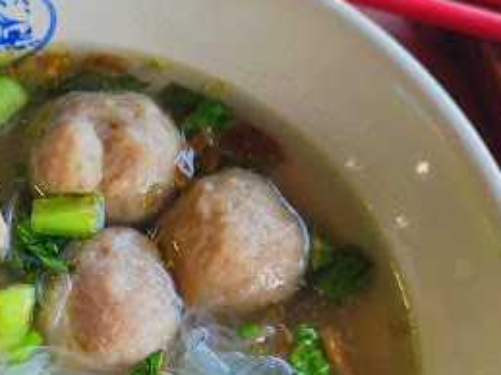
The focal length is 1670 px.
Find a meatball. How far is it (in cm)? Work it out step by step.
Location: (233, 244)
Endpoints: (175, 203), (296, 288)
Size in the image = sqrt((296 - 175)**2 + (288 - 203)**2) = 148 px
Real size ~ 3.3 cm
Depth = focal length * real size / size in the image = 1670 * 3.3 / 148 = 37.2 cm
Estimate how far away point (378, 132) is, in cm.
34.8
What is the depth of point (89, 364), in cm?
36.7
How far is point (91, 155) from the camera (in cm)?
36.3
